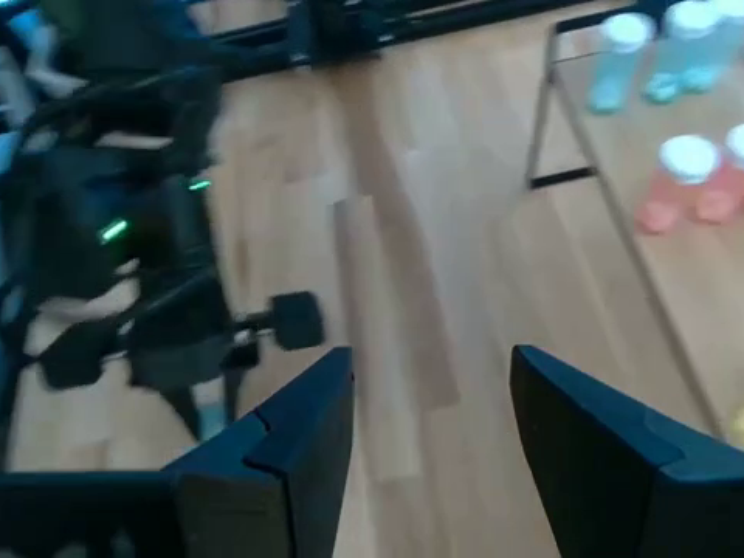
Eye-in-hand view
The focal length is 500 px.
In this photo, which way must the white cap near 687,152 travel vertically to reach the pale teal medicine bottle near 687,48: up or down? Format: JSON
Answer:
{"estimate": "up"}
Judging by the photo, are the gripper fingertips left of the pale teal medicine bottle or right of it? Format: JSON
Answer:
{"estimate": "left"}
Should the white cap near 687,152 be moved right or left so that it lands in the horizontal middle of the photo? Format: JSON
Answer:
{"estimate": "left"}
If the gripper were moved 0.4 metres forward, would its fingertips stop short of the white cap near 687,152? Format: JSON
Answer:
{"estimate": false}
